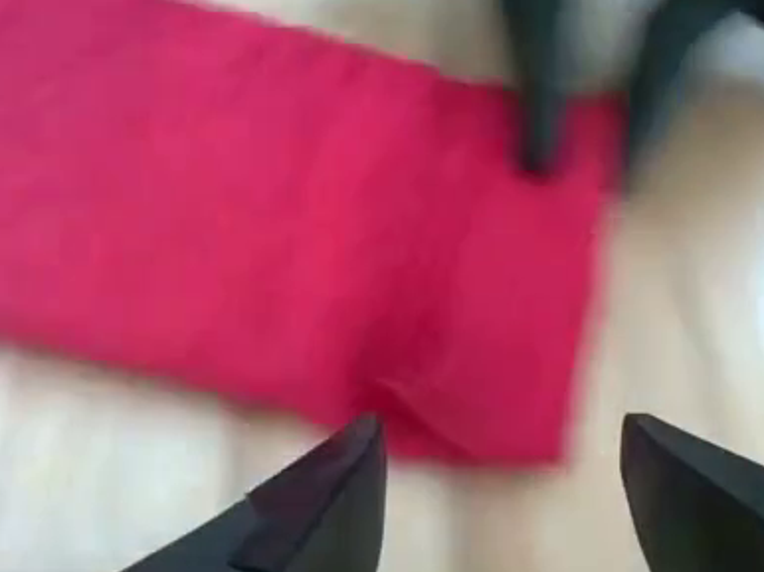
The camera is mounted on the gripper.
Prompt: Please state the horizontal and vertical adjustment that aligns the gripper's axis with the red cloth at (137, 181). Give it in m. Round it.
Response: 0.09 metres to the left, then 0.04 metres up.

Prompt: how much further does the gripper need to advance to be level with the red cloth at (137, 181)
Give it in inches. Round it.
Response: Approx. 3 inches.

